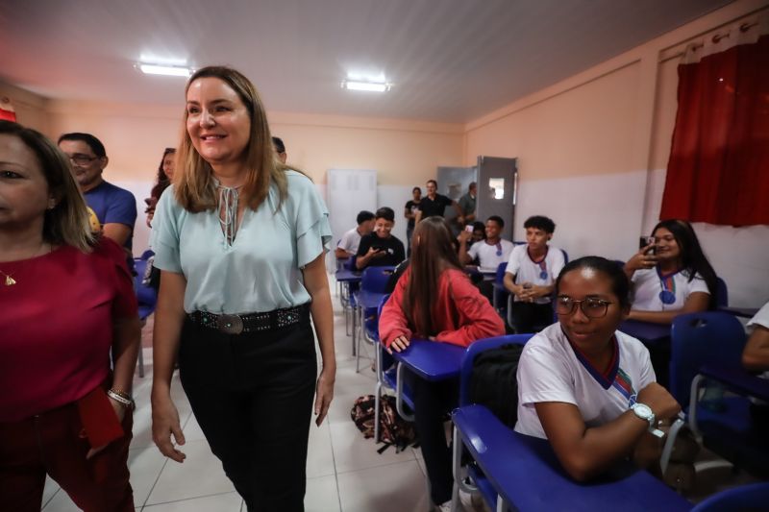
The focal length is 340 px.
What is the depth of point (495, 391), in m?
1.258
